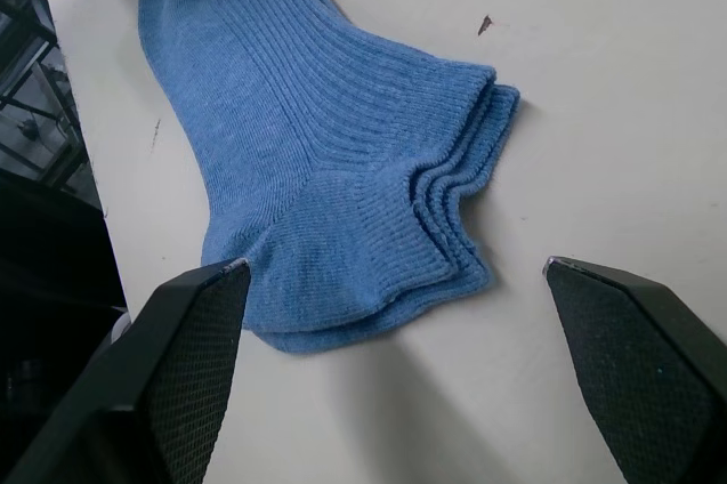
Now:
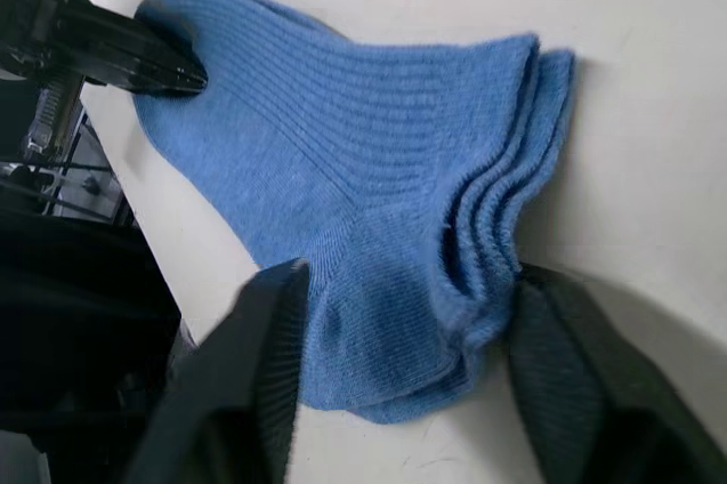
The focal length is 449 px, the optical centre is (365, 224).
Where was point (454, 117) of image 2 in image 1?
moved
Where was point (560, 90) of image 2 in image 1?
moved
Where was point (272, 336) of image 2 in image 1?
on the gripper
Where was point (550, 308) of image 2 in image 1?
on the gripper
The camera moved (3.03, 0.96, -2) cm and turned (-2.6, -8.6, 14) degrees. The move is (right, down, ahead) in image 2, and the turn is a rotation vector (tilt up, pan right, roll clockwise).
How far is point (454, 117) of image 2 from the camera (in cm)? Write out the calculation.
Same point in image 1: it moved, so can't triangulate
Depth ≈ 9.8 cm
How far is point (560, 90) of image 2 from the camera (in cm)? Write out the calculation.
Same point in image 1: it moved, so can't triangulate
Depth ≈ 8.6 cm
